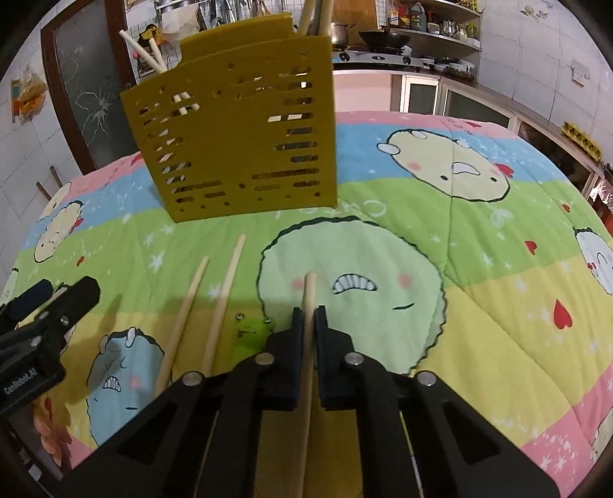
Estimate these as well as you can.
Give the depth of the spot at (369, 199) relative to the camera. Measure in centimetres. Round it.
I'd estimate 18 cm.

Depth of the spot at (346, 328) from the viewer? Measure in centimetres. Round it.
I'd estimate 12 cm.

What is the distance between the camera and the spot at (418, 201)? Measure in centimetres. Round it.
The spot at (418, 201) sits about 18 cm away.

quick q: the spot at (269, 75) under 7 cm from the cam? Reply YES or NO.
NO

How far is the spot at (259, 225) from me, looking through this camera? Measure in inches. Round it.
I'd say 7 in.

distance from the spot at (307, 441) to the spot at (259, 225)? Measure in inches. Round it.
Approximately 6 in.

